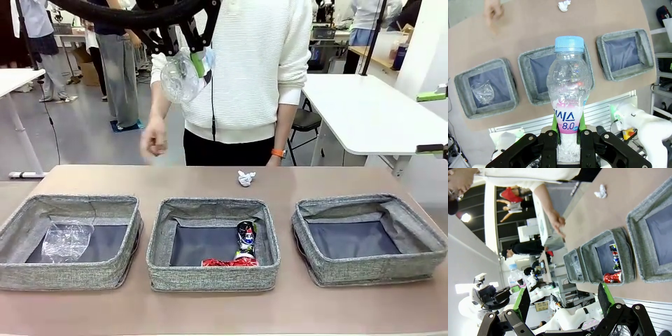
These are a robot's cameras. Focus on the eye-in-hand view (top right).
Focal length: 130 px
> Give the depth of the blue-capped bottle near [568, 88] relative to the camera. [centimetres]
The camera is 10.7 cm from the blue-capped bottle near [568, 88].
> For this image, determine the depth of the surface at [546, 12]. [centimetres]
About 52.1 cm.
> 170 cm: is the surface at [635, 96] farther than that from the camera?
no
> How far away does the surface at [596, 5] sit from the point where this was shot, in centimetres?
Roughly 54.0 cm.
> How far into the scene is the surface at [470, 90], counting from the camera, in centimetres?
Approximately 52.7 cm.
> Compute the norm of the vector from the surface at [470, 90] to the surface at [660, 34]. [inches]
It's about 97.0 in.
